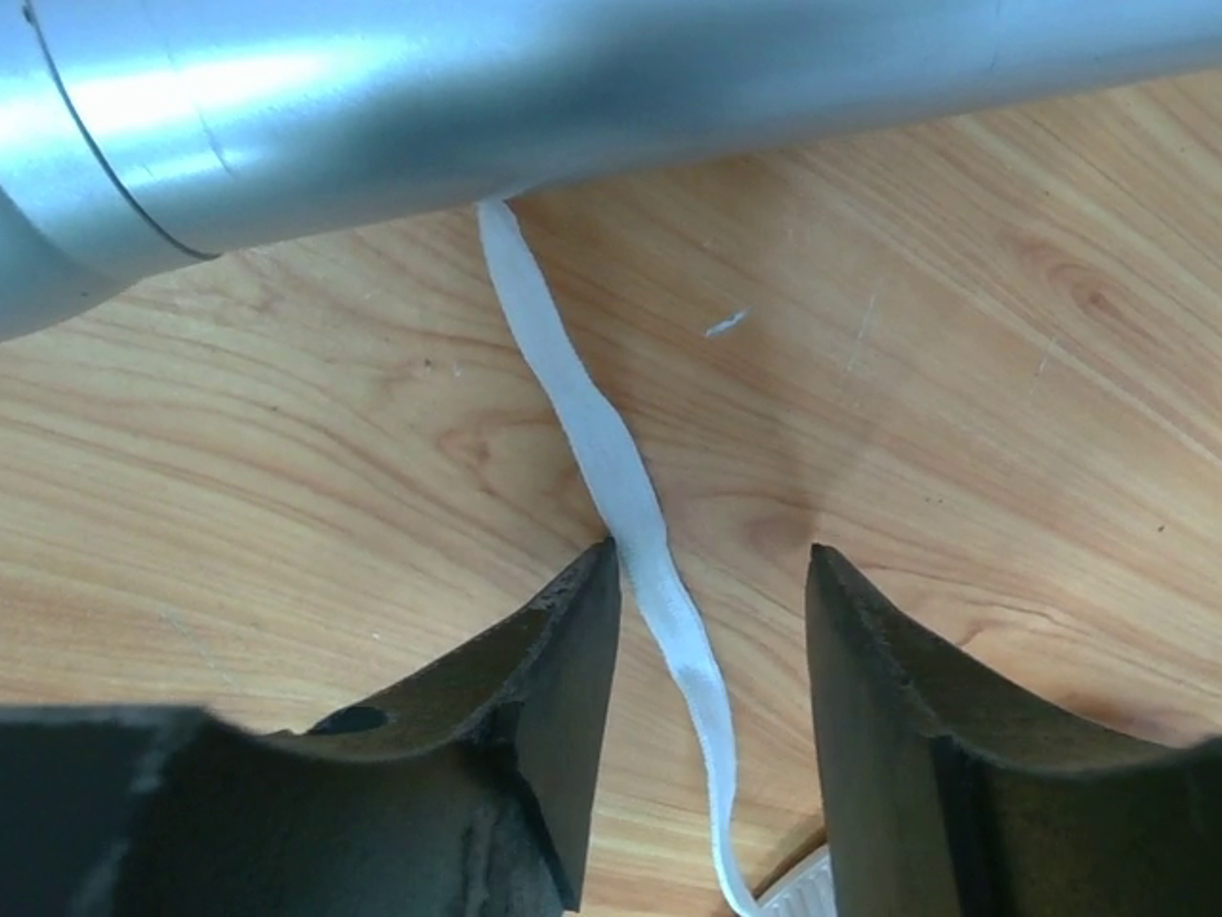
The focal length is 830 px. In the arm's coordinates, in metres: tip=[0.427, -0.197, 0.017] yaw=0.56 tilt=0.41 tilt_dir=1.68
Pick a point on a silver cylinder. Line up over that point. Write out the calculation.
Silver cylinder: pixel (138, 134)
Spot straight below the gripper: (703, 544)
Error right in the picture ~ -0.057 m
Error up in the picture ~ 0.078 m
Picture right, in the arm's axes = (cos(yaw), sin(yaw)) = (cos(0.56), sin(0.56)) = (0.847, 0.531)
Picture up, in the arm's axes = (-sin(yaw), cos(yaw)) = (-0.531, 0.847)
Move = error right * picture right + error up * picture up = -0.057 * (0.847, 0.531) + 0.078 * (-0.531, 0.847) = (-0.090, 0.036) m
Target = tip + move = (0.427, -0.197) + (-0.090, 0.036) = (0.337, -0.161) m
Distance to move = sqrt((-0.090)**2 + 0.036**2) = 0.097 m
Lined up already (within 0.02 m)? 0.097 >= 0.02, so no
